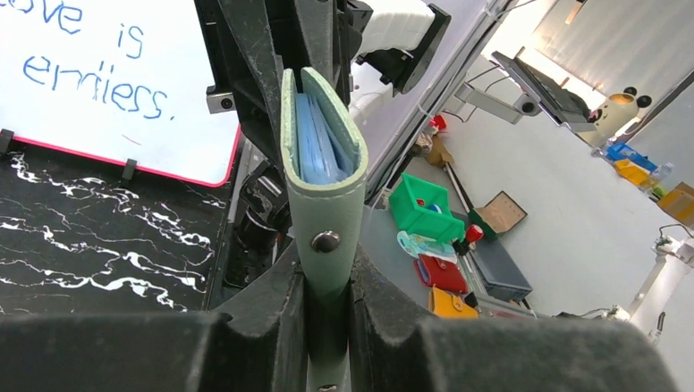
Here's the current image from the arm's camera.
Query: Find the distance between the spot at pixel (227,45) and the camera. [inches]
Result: 7.0
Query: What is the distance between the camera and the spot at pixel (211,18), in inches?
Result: 7.1
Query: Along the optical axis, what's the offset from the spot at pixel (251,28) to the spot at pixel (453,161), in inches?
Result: 134.9
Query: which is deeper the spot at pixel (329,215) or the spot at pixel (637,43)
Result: spot at pixel (637,43)
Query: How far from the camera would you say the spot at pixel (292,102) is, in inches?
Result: 4.4
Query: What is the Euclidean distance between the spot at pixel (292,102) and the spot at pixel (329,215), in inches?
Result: 1.6
